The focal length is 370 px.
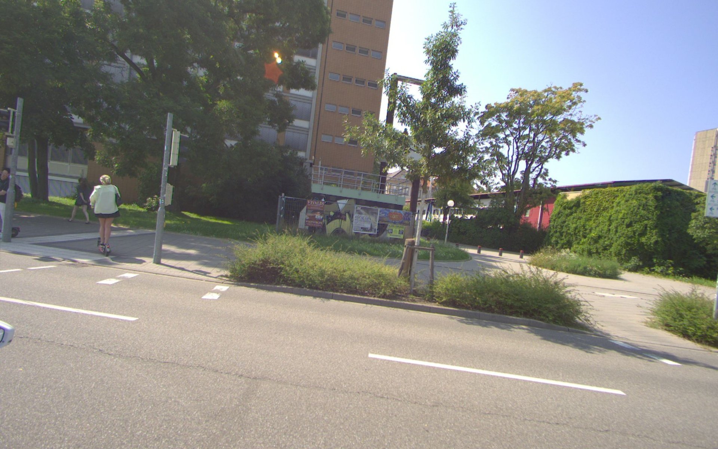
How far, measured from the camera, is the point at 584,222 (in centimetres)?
2949

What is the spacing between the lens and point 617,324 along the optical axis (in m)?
8.49

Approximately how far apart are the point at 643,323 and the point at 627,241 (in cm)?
2011

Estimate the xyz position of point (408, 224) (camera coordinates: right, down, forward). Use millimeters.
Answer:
(2316, -470, 18021)

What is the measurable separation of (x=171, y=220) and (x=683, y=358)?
19349mm

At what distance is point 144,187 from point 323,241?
18.5 metres

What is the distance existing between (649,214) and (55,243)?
3123 cm

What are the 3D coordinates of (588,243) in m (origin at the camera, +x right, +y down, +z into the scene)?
(17.64, 0.69, 28.62)

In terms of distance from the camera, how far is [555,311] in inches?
297

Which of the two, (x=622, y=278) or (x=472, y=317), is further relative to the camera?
(x=622, y=278)

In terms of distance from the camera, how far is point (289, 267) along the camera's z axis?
7992mm

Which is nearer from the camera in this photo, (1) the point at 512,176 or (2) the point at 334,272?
(2) the point at 334,272

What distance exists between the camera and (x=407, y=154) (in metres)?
8.68

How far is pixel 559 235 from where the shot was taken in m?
31.4

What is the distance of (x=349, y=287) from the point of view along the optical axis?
8.07 meters

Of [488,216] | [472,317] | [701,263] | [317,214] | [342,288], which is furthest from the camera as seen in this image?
[488,216]

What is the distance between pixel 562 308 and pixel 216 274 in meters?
7.62

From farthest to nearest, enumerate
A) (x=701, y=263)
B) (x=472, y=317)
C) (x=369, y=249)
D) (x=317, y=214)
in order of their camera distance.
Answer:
(x=701, y=263) > (x=317, y=214) > (x=369, y=249) > (x=472, y=317)

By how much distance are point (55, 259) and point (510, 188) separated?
127 ft

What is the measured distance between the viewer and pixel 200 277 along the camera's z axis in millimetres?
8212

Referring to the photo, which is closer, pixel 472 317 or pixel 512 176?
pixel 472 317

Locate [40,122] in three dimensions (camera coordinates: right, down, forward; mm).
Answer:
(-12736, -4289, 14698)

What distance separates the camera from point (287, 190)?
25586 millimetres
